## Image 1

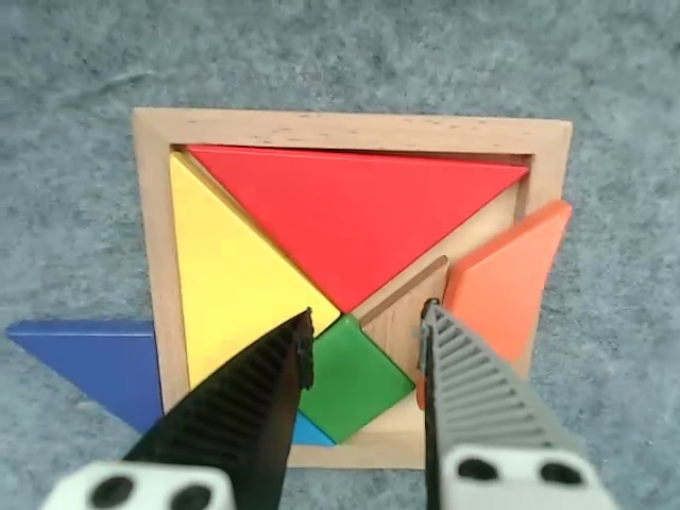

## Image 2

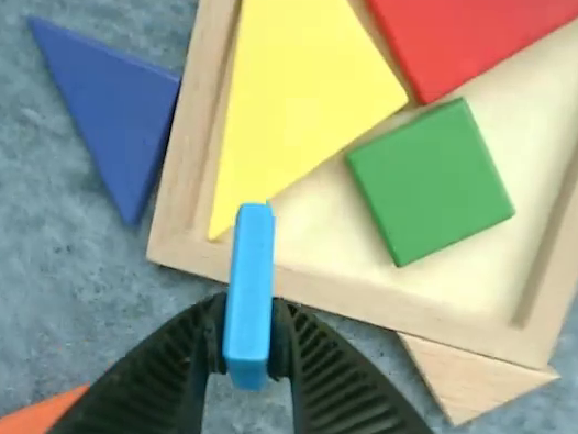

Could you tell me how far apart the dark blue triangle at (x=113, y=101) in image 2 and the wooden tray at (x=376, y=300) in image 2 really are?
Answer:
4 inches
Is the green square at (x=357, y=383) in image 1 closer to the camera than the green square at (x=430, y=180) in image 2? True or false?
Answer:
false
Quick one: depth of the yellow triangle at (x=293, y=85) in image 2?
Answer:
5 inches
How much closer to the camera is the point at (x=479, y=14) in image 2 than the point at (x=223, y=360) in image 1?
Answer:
1 inch
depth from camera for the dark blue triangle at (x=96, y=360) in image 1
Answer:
6 inches
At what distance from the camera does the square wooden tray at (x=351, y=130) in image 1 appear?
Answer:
5 inches
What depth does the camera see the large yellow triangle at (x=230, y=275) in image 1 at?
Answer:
6 inches
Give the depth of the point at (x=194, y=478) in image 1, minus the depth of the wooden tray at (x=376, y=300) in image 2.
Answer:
-3 inches
